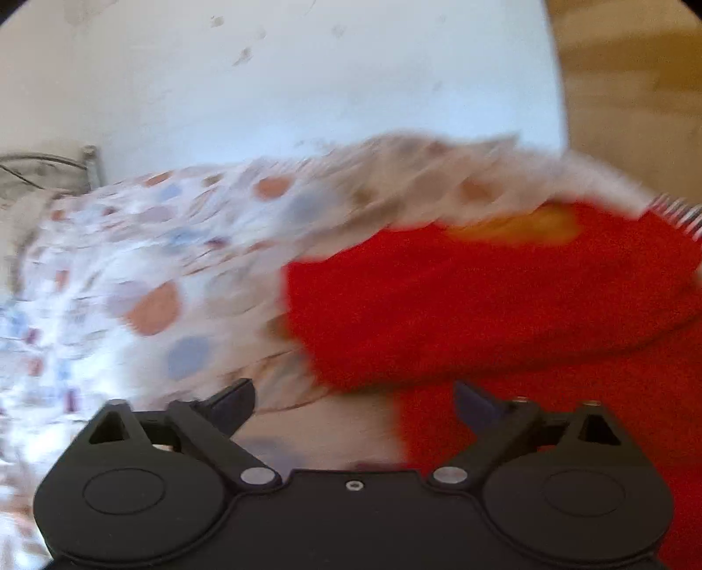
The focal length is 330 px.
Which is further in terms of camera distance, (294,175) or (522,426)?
(294,175)

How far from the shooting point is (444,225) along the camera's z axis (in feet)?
1.166

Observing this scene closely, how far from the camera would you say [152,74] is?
1.049 metres

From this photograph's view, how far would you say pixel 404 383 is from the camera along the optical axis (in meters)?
0.187

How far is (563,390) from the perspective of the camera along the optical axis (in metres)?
0.147

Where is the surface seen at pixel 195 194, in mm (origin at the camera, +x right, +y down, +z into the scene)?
(-281, -190, 509)

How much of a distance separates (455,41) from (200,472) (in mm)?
1558

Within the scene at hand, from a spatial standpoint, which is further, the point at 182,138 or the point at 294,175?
the point at 182,138

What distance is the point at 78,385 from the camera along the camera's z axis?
22.7cm

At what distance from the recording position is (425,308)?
227 millimetres

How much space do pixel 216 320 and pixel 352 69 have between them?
1278 millimetres

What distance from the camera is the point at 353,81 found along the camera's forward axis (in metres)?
1.134

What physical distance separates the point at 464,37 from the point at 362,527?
158.0 cm

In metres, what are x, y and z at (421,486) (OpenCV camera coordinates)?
(0.013, 0.037, 0.058)

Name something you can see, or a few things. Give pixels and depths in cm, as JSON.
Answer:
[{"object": "red garment", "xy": [482, 307], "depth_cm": 21.5}]

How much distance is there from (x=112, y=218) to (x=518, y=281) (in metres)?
0.621

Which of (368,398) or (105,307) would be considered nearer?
(368,398)

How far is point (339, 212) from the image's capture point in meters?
0.429
